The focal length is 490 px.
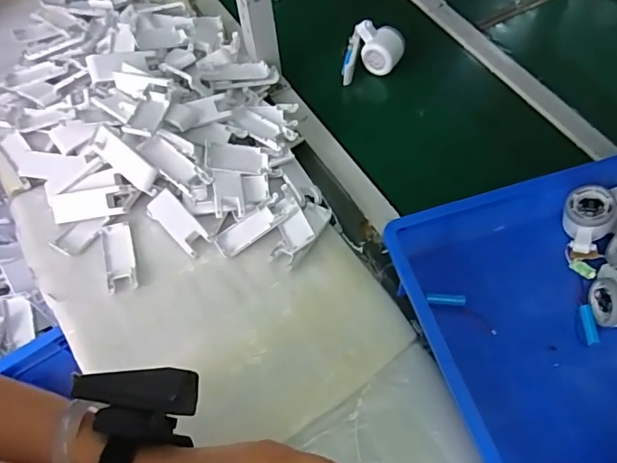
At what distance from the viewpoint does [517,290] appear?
23.75 inches

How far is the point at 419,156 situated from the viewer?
1025 millimetres

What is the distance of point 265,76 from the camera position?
773mm

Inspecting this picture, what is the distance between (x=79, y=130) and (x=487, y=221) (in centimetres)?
57.5

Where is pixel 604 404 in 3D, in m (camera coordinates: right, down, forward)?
(0.334, 0.195, 0.517)

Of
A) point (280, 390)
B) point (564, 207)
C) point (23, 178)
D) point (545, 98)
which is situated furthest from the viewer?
point (545, 98)

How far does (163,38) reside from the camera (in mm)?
832

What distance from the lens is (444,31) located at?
89.3cm

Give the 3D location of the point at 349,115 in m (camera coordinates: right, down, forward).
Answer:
(0.077, -0.204, 0.903)

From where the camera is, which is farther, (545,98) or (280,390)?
(545,98)

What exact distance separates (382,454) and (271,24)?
609 millimetres

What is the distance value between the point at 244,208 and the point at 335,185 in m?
0.13

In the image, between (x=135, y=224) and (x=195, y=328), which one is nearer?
(x=195, y=328)

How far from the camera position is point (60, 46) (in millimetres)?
827

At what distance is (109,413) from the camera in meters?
0.29

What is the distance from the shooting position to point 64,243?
671mm

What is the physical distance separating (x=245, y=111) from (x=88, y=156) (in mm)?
224

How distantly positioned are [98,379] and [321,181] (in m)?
0.46

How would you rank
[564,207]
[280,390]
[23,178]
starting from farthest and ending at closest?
[23,178], [564,207], [280,390]

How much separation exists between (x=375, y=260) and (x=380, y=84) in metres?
0.37

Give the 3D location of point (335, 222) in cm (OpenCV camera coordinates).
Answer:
(3.9, -1.0, 67.6)

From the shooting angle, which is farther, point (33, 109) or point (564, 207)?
point (33, 109)

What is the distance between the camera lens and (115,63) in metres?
0.73
